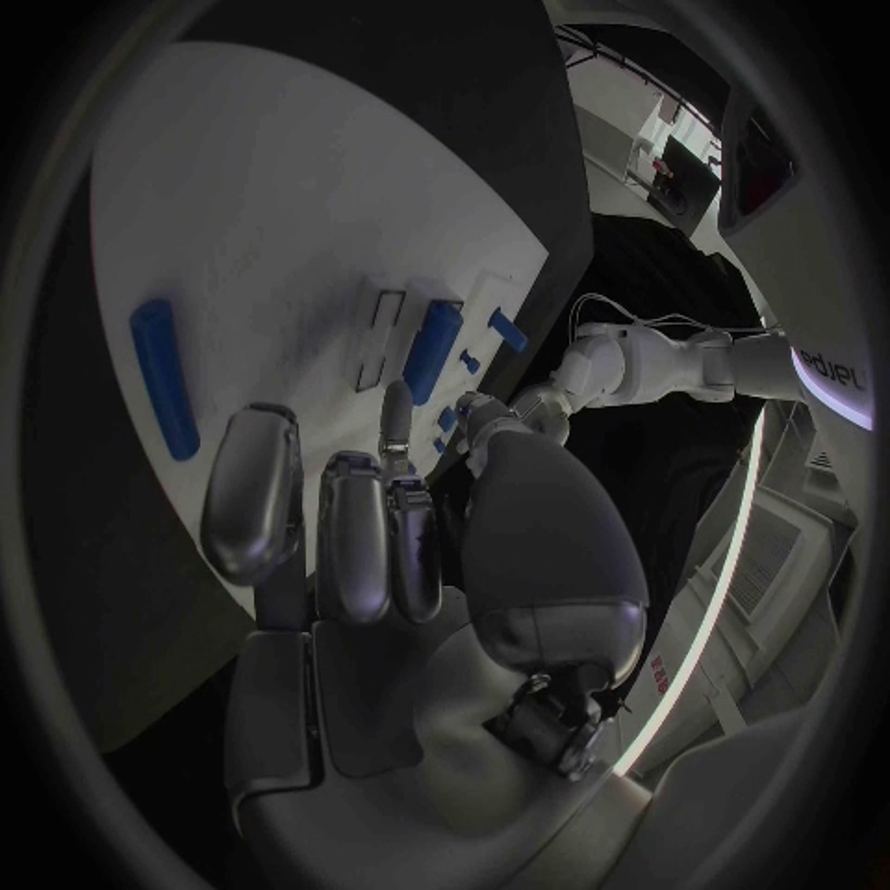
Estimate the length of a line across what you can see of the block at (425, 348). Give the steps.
Physical span ~ 2.2 cm
Endpoints: (414, 343), (446, 357)
Apparent span = sqrt((446 - 414)**2 + (357 - 343)**2) = 35 px
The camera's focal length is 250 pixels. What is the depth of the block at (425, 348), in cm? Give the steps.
Distance from the camera = focal length * physical span / apparent span = 250 * 2.2 / 35 = 15.7 cm
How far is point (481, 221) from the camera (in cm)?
14.8
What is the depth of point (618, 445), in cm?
89.3
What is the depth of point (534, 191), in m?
0.169
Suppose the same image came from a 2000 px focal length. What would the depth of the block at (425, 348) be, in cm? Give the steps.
Distance from the camera = focal length * physical span / apparent span = 2000 * 2.2 / 35 = 125.7 cm
